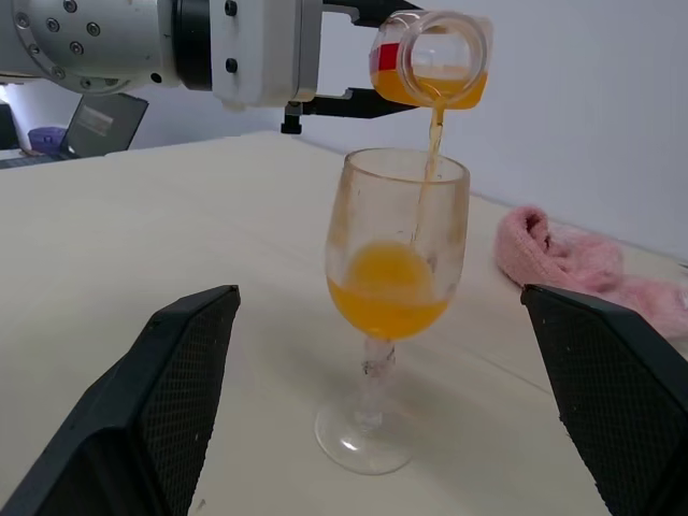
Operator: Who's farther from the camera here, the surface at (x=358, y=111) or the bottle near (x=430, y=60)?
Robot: the surface at (x=358, y=111)
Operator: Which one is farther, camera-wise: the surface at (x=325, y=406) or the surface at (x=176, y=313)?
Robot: the surface at (x=325, y=406)
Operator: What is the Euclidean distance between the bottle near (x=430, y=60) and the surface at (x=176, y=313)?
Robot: 168 mm
